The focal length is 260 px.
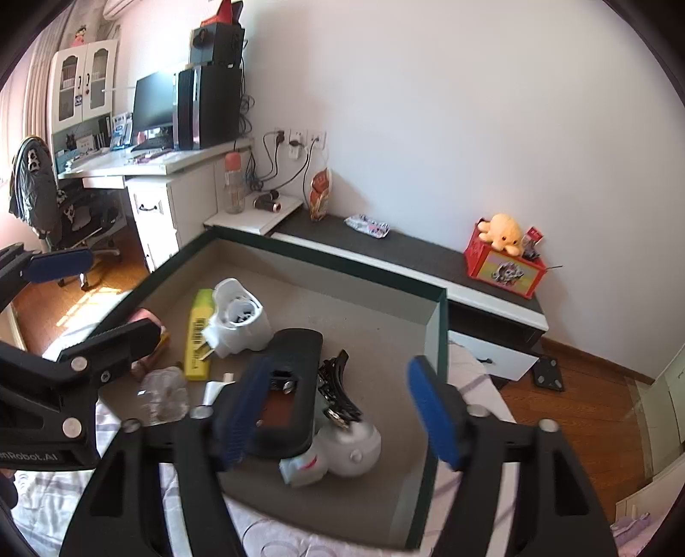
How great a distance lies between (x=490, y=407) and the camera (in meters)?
0.211

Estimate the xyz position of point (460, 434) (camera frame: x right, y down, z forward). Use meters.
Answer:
(0.037, 0.043, 0.066)

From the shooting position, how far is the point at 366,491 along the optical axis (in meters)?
0.148

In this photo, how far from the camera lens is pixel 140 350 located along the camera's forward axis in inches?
3.80

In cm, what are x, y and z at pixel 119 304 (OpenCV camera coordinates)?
(-19.8, 1.0, 17.9)

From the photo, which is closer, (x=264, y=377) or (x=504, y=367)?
(x=264, y=377)

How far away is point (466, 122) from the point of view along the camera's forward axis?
793mm

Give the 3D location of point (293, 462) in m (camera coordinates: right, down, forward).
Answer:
(-0.025, 0.098, 0.130)

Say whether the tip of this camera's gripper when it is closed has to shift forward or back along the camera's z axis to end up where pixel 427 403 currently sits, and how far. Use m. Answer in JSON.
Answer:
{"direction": "back", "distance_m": 0.041}

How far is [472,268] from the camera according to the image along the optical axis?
96.1 cm

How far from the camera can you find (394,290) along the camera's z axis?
0.272 m

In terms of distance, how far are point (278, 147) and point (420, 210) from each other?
0.715 meters

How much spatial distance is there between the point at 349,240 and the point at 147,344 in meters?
0.979

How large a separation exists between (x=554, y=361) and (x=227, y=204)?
1.959m

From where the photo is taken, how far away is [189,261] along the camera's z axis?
10.45 inches

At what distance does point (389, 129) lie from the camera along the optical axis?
2.992 ft

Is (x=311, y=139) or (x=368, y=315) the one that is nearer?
(x=368, y=315)

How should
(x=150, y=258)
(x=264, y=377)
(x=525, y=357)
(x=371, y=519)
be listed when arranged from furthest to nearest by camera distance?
(x=150, y=258) → (x=525, y=357) → (x=371, y=519) → (x=264, y=377)

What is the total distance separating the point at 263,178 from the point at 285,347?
1.203 m

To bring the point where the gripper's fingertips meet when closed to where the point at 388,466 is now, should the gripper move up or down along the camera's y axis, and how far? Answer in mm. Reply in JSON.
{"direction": "down", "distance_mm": 93}

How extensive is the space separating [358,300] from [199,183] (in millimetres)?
923

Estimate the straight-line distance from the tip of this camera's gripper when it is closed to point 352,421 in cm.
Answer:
5.2

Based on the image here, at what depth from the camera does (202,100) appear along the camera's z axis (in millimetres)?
709

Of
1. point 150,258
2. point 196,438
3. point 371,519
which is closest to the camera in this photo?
point 196,438

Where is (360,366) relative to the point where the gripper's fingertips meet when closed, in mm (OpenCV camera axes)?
(20, 31, 109)

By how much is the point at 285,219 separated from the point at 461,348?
1.009 m

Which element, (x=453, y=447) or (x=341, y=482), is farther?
(x=341, y=482)
